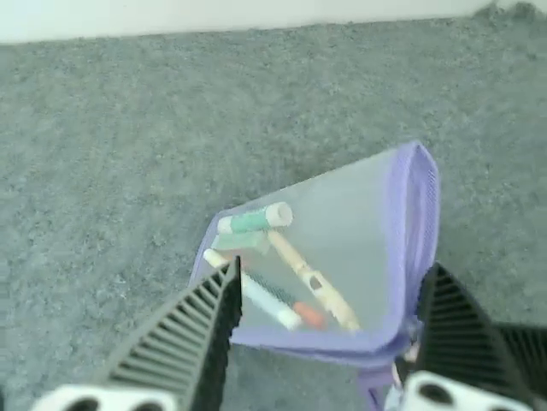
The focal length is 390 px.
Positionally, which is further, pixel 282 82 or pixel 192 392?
pixel 282 82

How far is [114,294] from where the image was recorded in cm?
33.9

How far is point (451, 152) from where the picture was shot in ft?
1.588

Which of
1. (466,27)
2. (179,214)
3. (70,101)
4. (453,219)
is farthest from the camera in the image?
(466,27)

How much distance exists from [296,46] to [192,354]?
0.489 m

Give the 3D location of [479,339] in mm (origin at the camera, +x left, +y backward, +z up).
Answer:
(-49, -91, -32)

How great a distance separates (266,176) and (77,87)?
224 millimetres

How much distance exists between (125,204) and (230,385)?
193mm

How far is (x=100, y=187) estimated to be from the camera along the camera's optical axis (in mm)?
377

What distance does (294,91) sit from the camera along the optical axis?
477 millimetres

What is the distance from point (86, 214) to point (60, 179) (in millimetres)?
46

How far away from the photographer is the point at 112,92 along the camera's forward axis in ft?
1.390

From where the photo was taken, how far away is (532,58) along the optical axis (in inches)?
23.40

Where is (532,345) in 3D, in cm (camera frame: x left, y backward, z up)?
(-10.7, -15.9, -5.8)

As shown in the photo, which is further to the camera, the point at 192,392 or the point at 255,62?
the point at 255,62

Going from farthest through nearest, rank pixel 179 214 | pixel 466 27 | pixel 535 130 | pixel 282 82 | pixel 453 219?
pixel 466 27
pixel 535 130
pixel 282 82
pixel 453 219
pixel 179 214

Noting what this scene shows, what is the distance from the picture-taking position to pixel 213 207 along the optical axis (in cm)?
39.1

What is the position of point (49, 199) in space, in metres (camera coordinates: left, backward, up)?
(0.209, -0.363, 0.006)

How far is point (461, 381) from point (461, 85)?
547mm

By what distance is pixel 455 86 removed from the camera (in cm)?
53.5

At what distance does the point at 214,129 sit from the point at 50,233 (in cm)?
19.1

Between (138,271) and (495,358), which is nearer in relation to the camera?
(495,358)

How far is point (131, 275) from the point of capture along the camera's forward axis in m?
0.349
